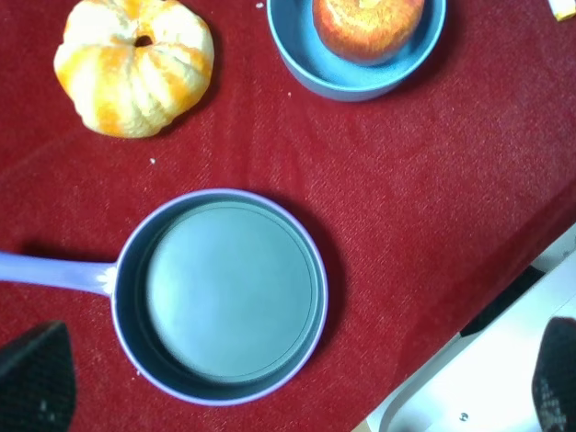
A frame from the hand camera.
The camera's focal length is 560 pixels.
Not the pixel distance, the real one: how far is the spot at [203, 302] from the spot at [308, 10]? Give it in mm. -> 226 millimetres
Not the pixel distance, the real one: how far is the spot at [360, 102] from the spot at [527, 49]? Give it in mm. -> 128 millimetres
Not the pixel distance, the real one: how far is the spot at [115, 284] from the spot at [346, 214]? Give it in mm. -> 169 millimetres
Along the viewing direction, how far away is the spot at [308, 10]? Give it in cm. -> 41.3 centimetres
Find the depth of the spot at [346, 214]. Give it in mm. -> 414 millimetres
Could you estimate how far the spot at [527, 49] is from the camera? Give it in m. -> 0.416 metres
